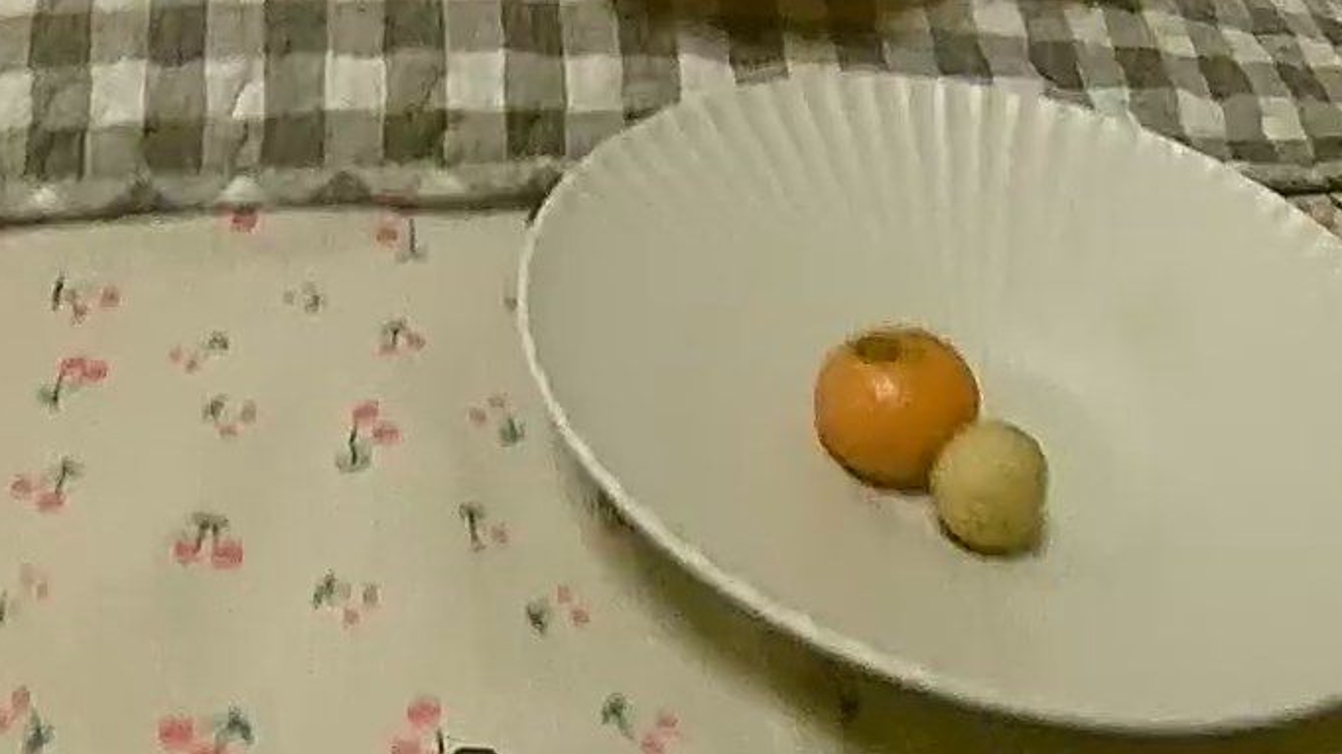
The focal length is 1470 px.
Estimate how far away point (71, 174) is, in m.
0.33
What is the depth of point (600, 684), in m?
0.26
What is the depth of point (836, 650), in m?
0.23
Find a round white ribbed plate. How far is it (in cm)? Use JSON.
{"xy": [1268, 524], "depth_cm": 30.6}
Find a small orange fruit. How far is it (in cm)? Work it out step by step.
Location: (895, 390)
Opposite edges: (840, 464), (939, 339)
Apparent span = sqrt((939 - 840)^2 + (464 - 339)^2) = 159 px
Real span: about 3.4 cm
Depth = focal length * real span / apparent span = 1470 * 3.4 / 159 = 31.4 cm
